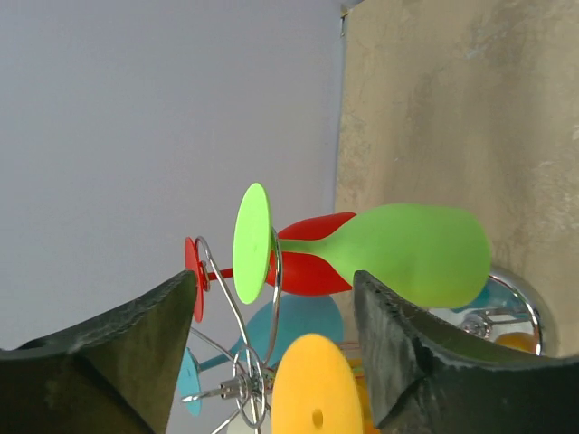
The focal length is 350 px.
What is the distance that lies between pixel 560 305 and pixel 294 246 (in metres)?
0.317

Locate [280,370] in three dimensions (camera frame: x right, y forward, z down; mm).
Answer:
(-8, 197, 84)

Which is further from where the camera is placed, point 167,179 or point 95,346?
point 167,179

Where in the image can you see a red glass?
(312, 266)

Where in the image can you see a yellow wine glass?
(317,384)

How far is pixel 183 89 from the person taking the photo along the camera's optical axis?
21.49 inches

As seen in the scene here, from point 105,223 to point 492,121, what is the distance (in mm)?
534

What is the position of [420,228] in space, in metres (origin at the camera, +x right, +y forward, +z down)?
(0.086, 0.239, 0.006)

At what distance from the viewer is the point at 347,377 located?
150 mm

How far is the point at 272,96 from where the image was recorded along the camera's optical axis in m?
0.628

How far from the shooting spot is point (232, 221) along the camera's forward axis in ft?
1.984

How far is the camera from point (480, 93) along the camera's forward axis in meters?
0.441

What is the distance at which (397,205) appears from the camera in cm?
26.0

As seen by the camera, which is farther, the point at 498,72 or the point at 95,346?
the point at 498,72

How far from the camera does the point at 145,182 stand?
0.526m

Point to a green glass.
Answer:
(407,254)

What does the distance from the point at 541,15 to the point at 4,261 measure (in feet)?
2.297

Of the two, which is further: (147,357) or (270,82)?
(270,82)

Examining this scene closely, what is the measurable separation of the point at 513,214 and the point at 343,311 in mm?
346

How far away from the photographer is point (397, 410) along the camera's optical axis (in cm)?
9.0
